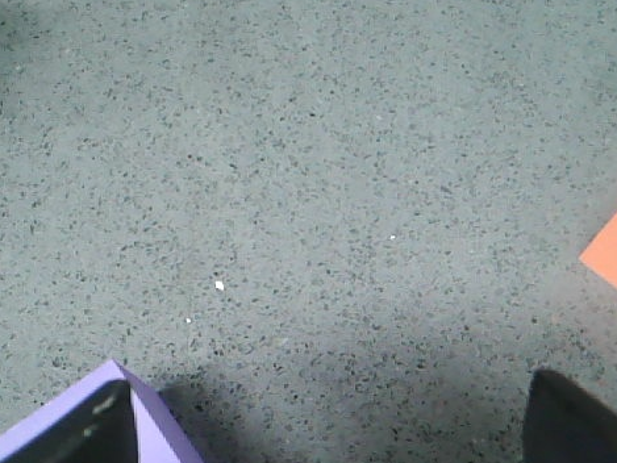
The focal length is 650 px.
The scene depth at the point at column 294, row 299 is 11.6 inches.
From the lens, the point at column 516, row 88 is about 13.3 inches away.
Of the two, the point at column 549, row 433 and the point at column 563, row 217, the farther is the point at column 563, row 217.
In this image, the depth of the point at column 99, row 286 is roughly 11.9 inches.
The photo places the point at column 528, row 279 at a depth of 11.6 inches.
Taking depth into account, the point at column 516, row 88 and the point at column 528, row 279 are 4.2 inches apart.
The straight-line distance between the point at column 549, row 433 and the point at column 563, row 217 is 8.8 inches.
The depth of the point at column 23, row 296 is 11.8 inches.
